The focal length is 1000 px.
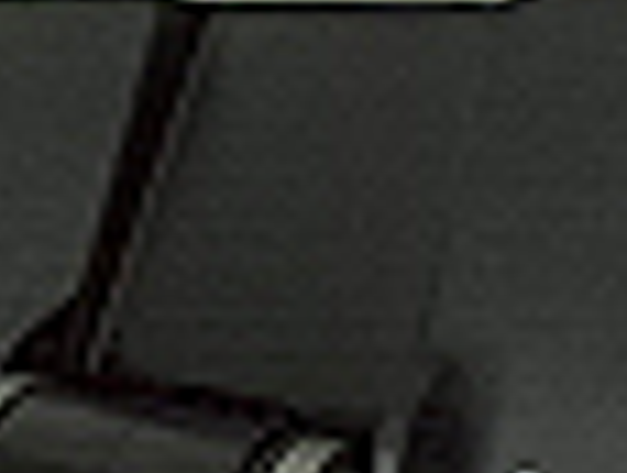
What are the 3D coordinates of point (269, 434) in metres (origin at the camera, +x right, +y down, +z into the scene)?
(-0.018, 0.078, 0.388)

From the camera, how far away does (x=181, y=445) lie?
38.3 cm

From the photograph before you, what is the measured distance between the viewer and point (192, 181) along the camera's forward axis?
1.843 ft

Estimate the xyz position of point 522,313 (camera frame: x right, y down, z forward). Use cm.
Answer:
(8.9, 3.3, 43.4)

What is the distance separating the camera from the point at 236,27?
59.6 centimetres

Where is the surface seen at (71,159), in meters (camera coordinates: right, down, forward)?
(-0.136, -0.043, 0.552)

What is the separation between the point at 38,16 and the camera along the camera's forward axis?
0.594m

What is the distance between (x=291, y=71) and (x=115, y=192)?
0.401 ft

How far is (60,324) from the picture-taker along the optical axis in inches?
20.45

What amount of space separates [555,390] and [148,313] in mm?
225

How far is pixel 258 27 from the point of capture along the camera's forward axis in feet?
1.939

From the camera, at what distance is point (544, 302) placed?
1.422 ft

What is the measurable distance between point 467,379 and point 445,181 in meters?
0.114

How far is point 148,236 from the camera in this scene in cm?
55.5

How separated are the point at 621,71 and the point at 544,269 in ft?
0.316

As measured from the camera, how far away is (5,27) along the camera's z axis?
0.601m
